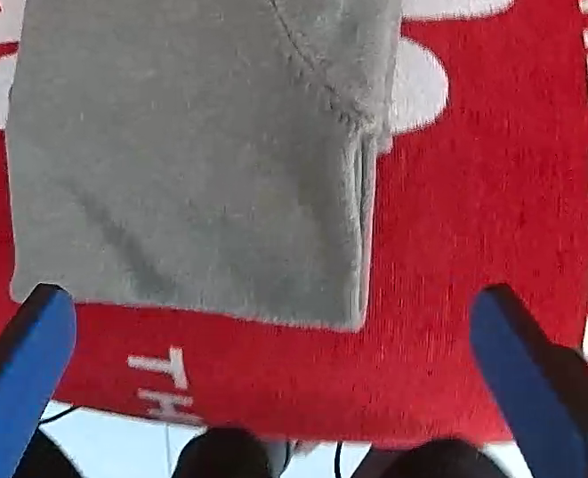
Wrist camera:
camera-nearest of the spot at pixel <154, 346> and the spot at pixel <422, 95> = spot at pixel <422, 95>
camera-nearest of the spot at pixel <356, 140> and the spot at pixel <432, 368> = spot at pixel <356, 140>
distance from camera to the spot at pixel <344, 304> (metres) = 0.259
the spot at pixel <155, 91> distance from lens (metres) = 0.262
line length the spot at pixel <344, 304> to the spot at pixel <566, 115> (metres) = 0.164
